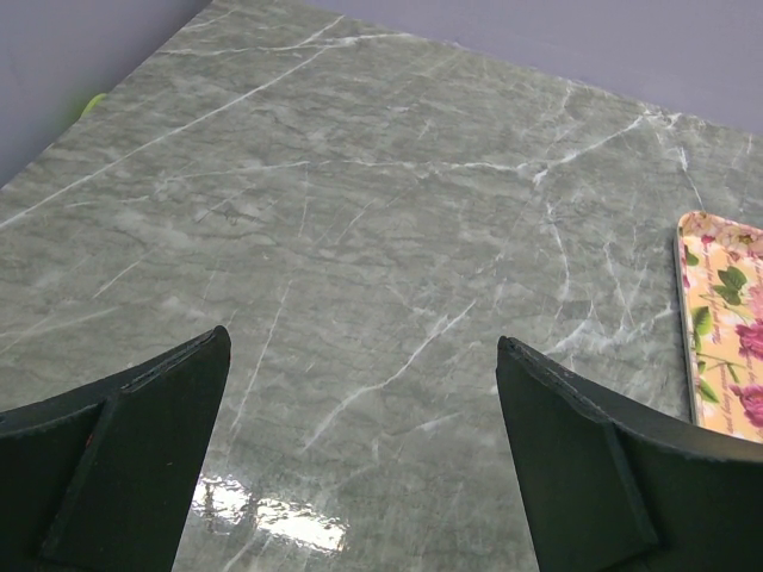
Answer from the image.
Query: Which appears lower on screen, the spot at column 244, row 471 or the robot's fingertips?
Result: The spot at column 244, row 471.
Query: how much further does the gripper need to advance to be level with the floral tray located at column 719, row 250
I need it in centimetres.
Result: 15.2 centimetres.
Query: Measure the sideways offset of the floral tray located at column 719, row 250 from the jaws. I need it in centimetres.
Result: Right: 24.6 centimetres.
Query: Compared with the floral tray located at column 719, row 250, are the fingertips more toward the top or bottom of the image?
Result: Bottom.
